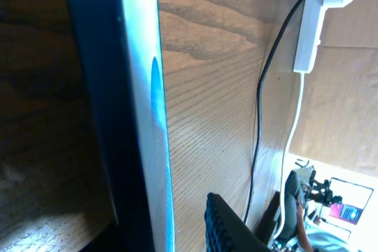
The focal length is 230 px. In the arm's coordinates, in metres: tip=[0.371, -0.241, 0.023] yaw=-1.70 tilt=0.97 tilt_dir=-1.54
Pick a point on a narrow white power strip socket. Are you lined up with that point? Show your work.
Narrow white power strip socket: at (308, 31)
Where the gripper would land if it went straight down: (122, 181)
Error right in the picture ≈ 0.369 m
Error up in the picture ≈ 0.092 m
Picture right, in the arm's axes = (cos(yaw), sin(yaw)) = (cos(-1.70), sin(-1.70)) = (-0.129, -0.992)
Picture up, in the arm's axes = (-sin(yaw), cos(yaw)) = (0.992, -0.129)
Move = error right × picture right + error up × picture up = 0.369 × (-0.129, -0.992) + 0.092 × (0.992, -0.129) = (0.044, -0.378) m
Goal = tip + move = (0.371, -0.241) + (0.044, -0.378) = (0.415, -0.619) m
Distance to move = √(0.044² + (-0.378)²) = 0.381 m
Lined up (within 0.02 m)? 0.381 ≥ 0.02, so no
